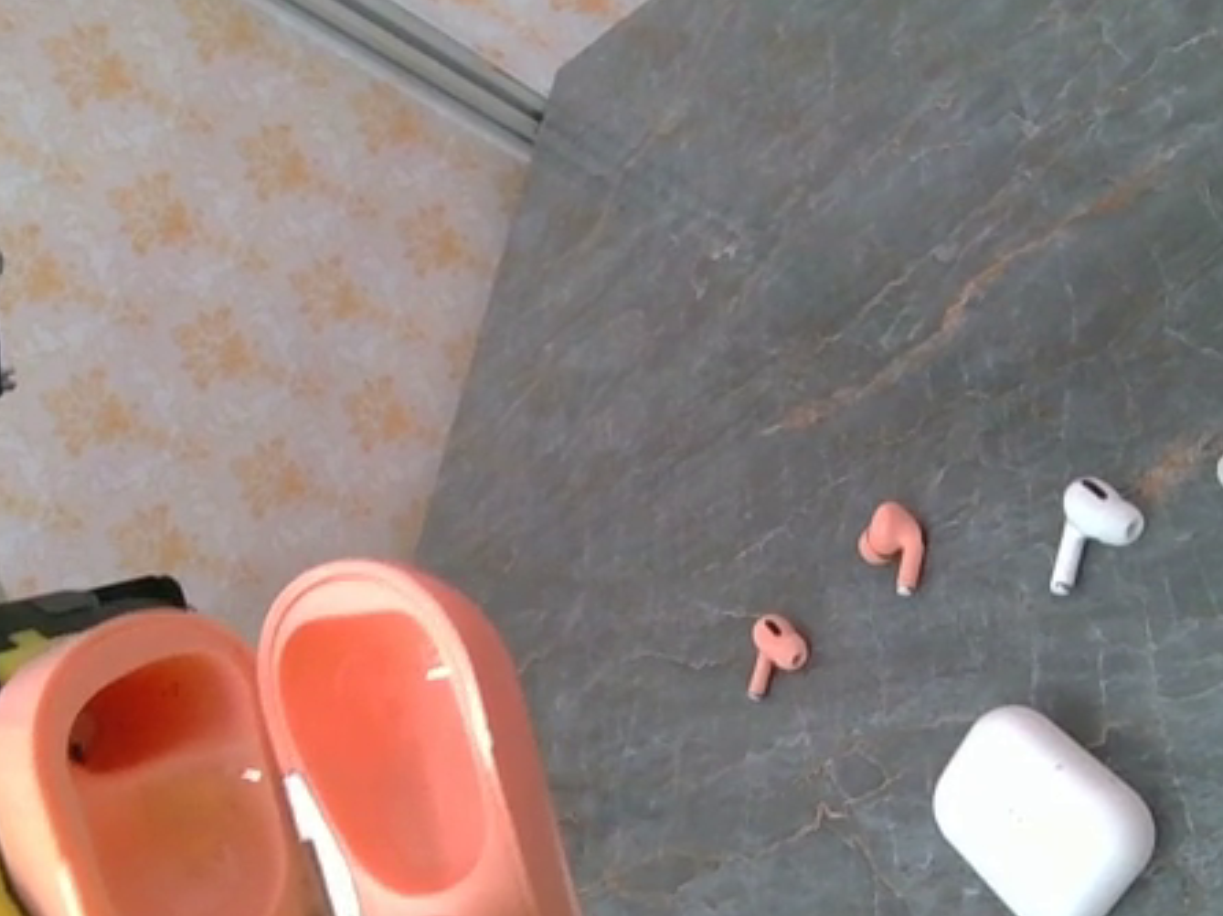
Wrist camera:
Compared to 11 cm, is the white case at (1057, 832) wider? No
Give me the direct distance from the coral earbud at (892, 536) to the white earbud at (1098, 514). About 77 mm
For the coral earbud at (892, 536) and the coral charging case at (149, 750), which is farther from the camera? The coral earbud
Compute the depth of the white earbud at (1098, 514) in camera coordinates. About 294 mm
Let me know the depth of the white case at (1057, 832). About 270 mm
